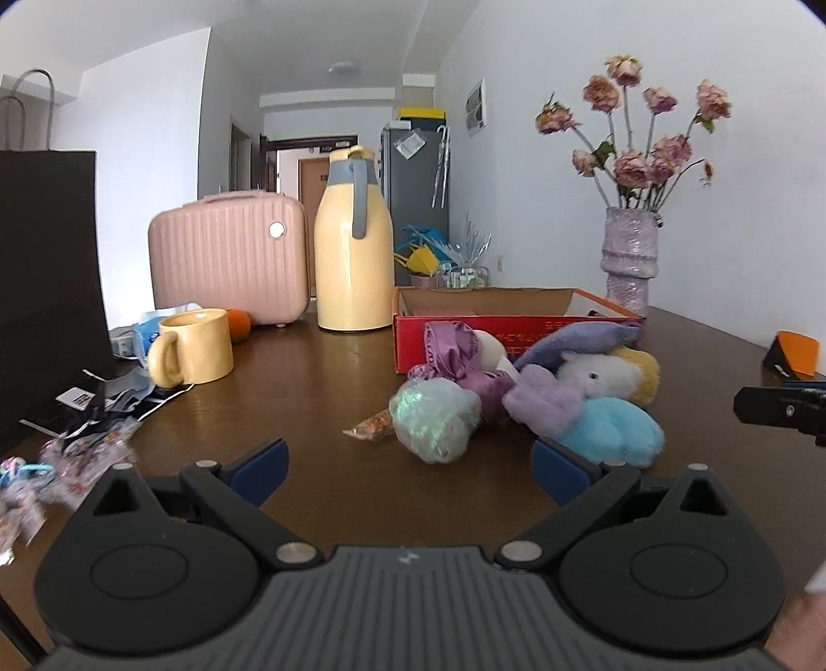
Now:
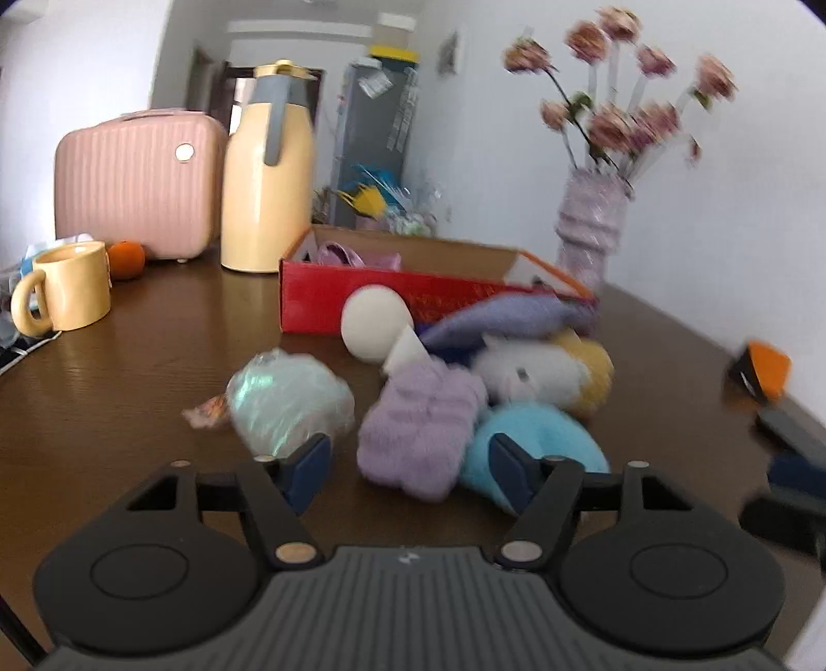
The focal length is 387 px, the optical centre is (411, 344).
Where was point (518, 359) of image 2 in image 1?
[589, 367]
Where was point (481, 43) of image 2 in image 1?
[503, 95]
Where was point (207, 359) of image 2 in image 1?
[343, 397]
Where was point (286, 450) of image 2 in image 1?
[443, 439]
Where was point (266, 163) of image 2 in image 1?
[354, 236]
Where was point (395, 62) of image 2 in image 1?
[424, 121]
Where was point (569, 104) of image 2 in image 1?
[595, 152]
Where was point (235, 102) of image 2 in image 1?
[277, 175]
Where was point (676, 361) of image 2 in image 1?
[716, 362]
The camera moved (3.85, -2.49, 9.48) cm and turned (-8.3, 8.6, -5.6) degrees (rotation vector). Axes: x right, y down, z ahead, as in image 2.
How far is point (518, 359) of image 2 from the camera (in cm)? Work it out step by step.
In image 1: (589, 367)
Lens distortion: too large to triangulate
Depth by eye ≈ 25.9 cm
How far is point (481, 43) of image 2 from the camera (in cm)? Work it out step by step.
In image 1: (503, 95)
Lens distortion: too large to triangulate
Depth by eye ≈ 153.8 cm
